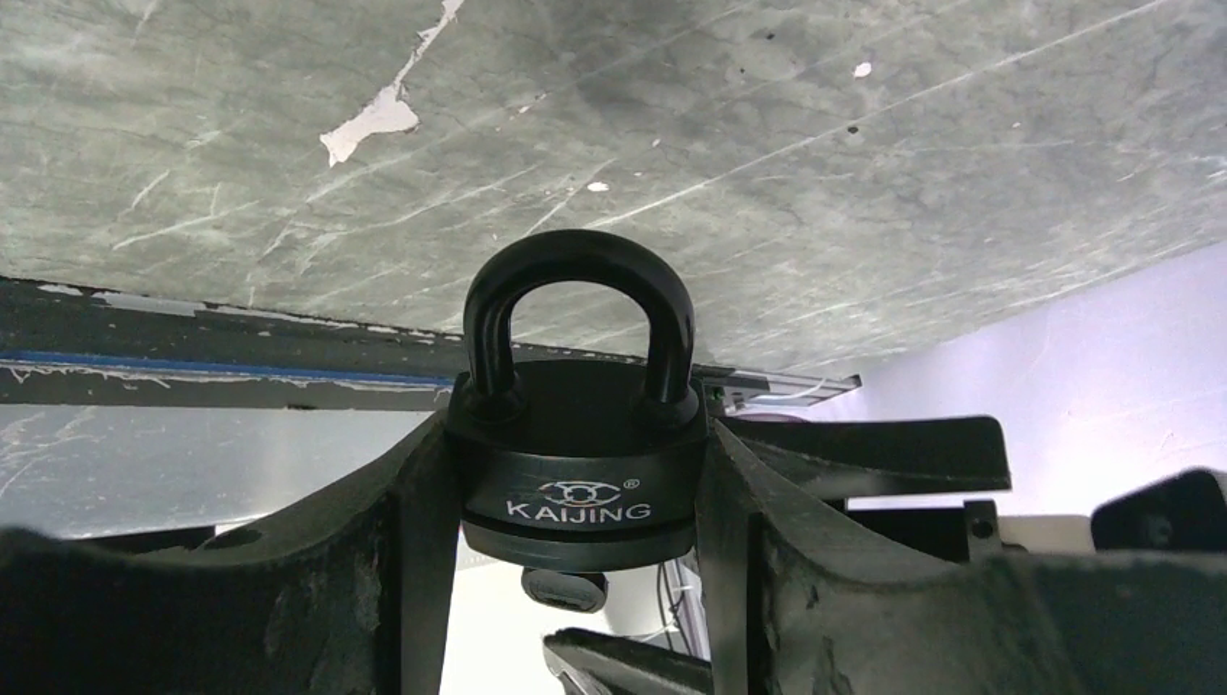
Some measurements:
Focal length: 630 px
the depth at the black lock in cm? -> 12.2
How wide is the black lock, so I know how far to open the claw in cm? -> 5.2
